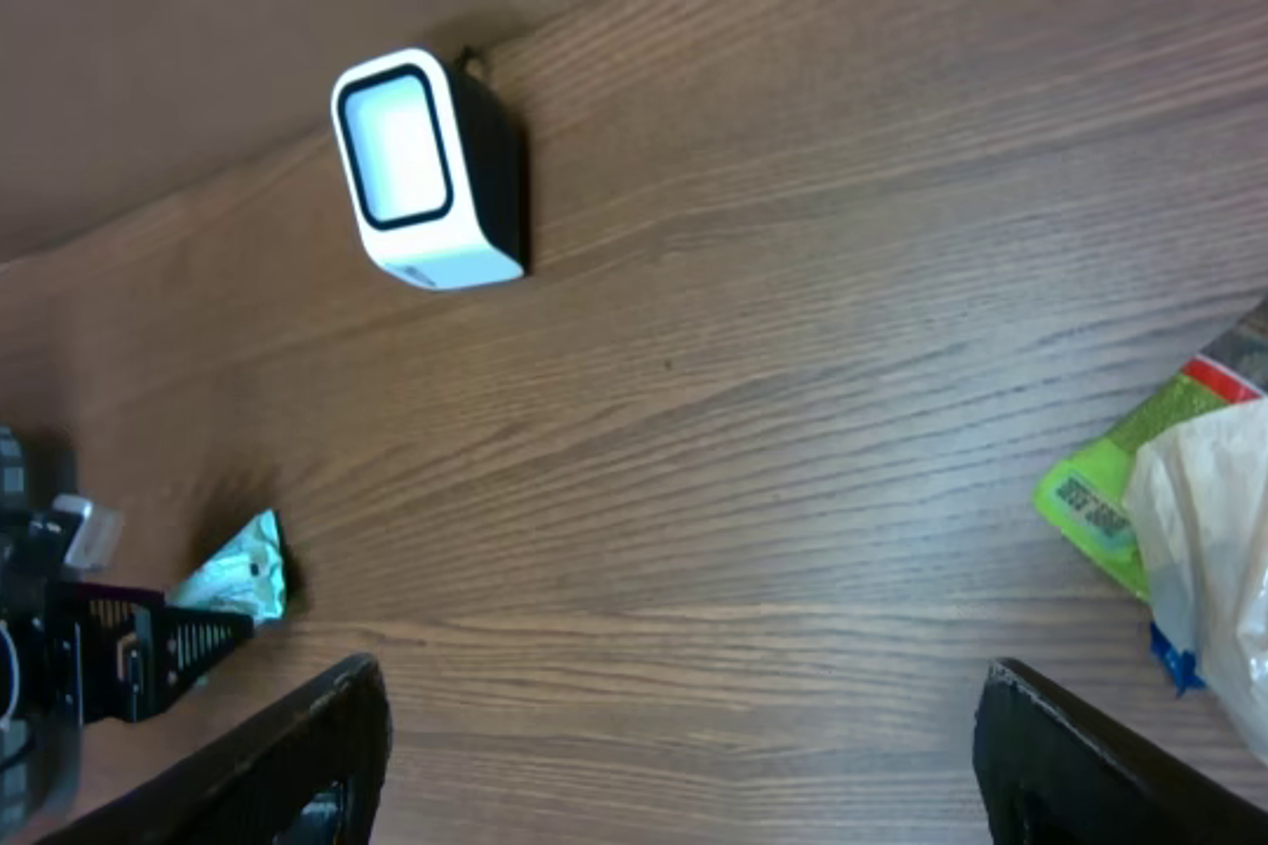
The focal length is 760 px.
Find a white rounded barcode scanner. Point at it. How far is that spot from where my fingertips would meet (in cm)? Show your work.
Where the fingertips would meet: at (677, 699), depth ≈ 9.5 cm
White rounded barcode scanner: at (428, 132), depth ≈ 42.6 cm
Ahead = object depth - fingertip depth = 42.6 - 9.5 = 33.1 cm
Right of the fingertips ≈ -14.0 cm
Down from the fingertips ≈ -19.6 cm
Straight-line distance = √(ahead² + right² + down²) = √(33.1² + (-14.0)² + (-19.6)²) = 40.9 cm
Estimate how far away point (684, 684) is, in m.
0.422
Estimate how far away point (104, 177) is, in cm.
64.6
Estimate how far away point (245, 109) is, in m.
0.565
